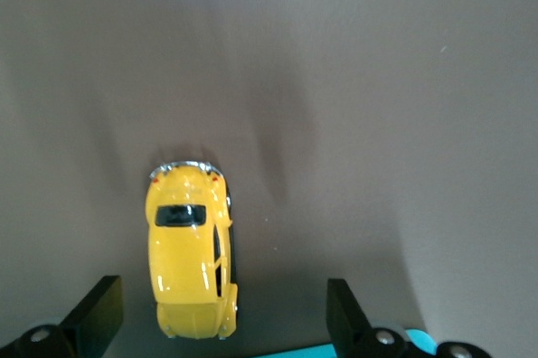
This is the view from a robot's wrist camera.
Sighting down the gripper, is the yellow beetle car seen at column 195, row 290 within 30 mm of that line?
yes

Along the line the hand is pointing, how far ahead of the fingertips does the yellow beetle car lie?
I'd say 7 mm.

